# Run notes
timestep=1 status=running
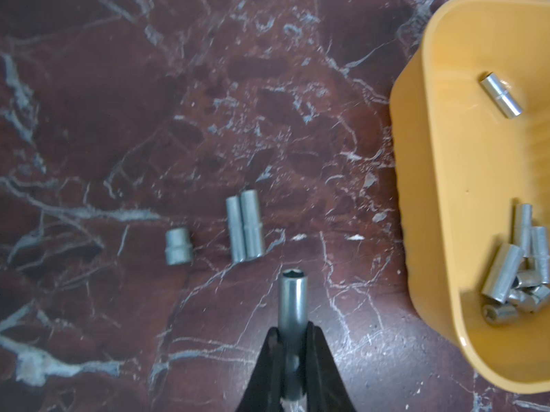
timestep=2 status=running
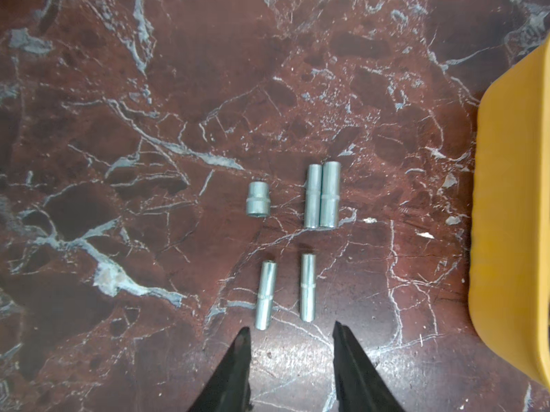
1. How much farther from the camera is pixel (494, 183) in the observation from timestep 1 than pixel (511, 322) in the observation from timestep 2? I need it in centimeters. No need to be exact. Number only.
7
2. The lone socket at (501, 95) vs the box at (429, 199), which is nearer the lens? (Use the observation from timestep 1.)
box
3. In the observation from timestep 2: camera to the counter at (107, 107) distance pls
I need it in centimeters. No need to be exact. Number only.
19
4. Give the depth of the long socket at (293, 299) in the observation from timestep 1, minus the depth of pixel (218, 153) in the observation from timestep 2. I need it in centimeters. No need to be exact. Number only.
-10
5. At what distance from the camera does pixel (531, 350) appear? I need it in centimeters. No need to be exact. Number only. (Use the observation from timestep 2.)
12
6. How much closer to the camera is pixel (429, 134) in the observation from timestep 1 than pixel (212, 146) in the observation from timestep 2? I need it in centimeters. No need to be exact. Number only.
5
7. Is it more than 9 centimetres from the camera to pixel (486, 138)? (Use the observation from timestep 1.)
Yes
